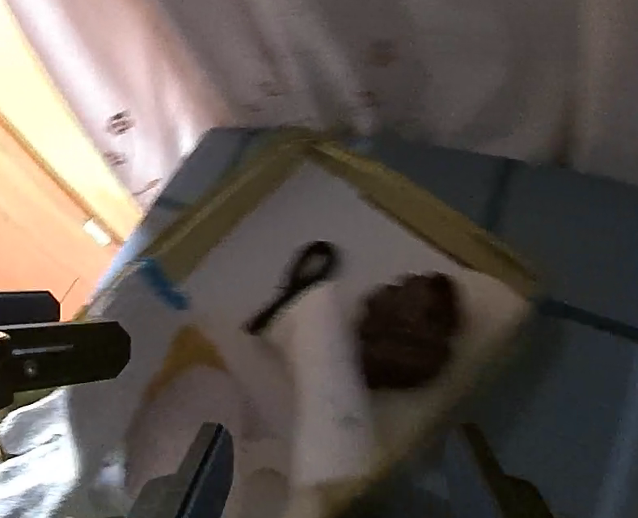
Question: Let me check the distance from the surface at (x=263, y=382) to the surface at (x=164, y=295). Round it.
Answer: About 3 in, straight-line.

Question: Camera-wise, the surface at (x=73, y=474) or the surface at (x=600, y=160), which is closer?
Answer: The closer one is the surface at (x=73, y=474).

Question: Find the distance between the surface at (x=613, y=25) and the camera. Round it.
Answer: Depth: 7 in.

Question: Find the depth of the surface at (x=153, y=451). Round it.
Answer: About 9 in from the camera.

